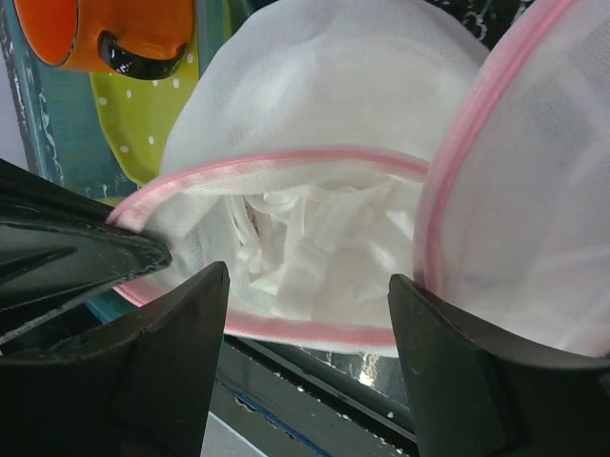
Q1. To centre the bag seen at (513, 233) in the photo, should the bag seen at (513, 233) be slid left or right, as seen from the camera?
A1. left

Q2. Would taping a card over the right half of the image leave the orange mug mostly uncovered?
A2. yes

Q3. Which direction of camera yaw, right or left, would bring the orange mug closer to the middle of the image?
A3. left

